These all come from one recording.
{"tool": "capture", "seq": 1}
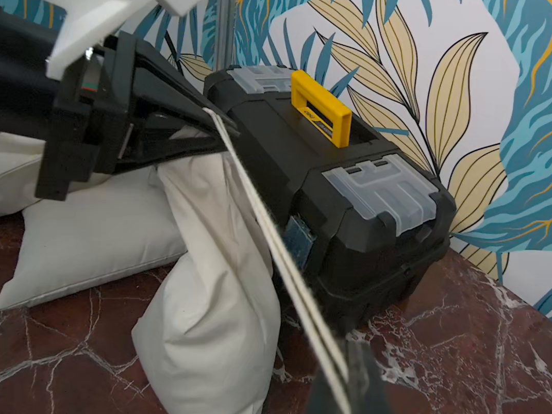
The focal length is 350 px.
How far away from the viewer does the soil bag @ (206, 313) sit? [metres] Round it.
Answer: Approximately 0.29 m.
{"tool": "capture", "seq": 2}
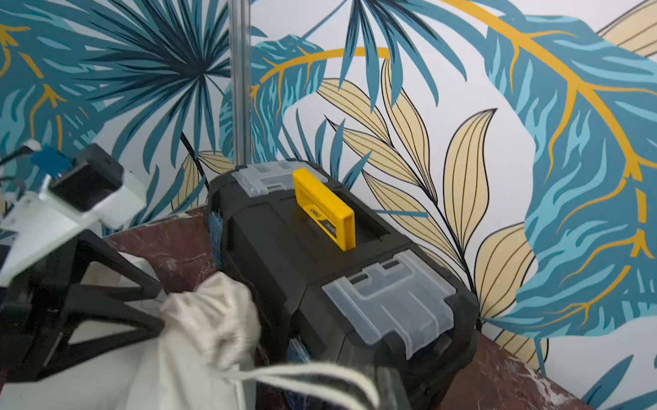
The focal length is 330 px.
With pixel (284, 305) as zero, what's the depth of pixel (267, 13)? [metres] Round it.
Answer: By about 0.35 m.
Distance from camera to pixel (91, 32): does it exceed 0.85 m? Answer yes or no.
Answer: no
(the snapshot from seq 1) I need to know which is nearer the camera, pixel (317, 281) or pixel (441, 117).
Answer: Pixel (317, 281).
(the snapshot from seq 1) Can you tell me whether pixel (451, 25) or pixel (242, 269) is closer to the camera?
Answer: Pixel (242, 269) is in front.
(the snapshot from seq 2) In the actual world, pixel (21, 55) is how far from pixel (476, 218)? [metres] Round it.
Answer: It's about 0.74 m.
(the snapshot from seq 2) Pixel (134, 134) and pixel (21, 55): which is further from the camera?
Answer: It would be pixel (134, 134).
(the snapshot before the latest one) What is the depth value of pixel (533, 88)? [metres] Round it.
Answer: Roughly 0.43 m from the viewpoint.
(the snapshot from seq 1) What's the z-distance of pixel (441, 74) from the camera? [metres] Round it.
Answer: About 0.52 m from the camera.
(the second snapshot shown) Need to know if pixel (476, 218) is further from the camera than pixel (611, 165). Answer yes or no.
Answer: yes
